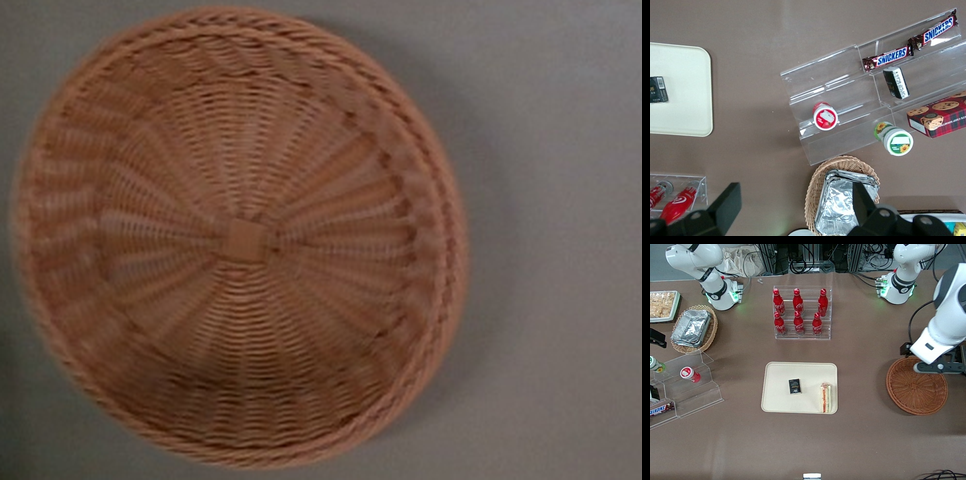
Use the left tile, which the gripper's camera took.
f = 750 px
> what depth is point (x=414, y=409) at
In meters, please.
0.524 meters
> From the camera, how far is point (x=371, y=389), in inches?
19.0 inches
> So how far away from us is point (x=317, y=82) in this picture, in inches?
18.6 inches
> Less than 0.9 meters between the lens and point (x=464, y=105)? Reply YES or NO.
YES
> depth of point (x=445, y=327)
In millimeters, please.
456 millimeters
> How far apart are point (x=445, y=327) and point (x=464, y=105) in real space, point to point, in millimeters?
145 millimeters
